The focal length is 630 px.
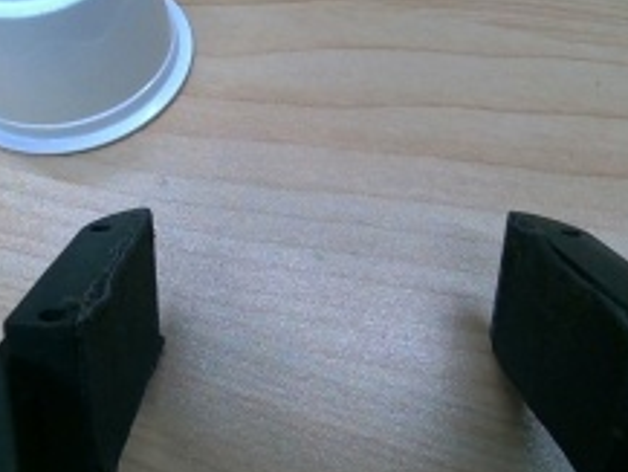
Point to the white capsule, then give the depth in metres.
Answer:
(59,21), 0.106 metres

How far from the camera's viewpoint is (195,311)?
0.355 ft

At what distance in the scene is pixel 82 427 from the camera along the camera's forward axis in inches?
2.54

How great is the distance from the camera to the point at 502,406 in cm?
10.3

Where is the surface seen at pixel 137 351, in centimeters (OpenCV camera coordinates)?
(-2.3, 1.5, 8.1)

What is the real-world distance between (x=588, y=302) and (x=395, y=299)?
43mm

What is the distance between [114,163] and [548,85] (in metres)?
0.093

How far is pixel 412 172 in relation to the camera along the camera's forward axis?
12.5 cm

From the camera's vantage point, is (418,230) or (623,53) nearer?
(418,230)

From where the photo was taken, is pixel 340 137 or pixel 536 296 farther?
pixel 340 137

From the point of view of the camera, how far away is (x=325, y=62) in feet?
0.454

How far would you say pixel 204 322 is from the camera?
0.107 meters

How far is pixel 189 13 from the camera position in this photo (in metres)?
0.144

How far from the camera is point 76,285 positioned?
0.228ft

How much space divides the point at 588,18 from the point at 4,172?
13.3 centimetres

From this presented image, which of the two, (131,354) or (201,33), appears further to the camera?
(201,33)

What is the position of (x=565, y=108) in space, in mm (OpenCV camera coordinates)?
(53, -27, 135)

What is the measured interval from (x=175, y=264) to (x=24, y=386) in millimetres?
51
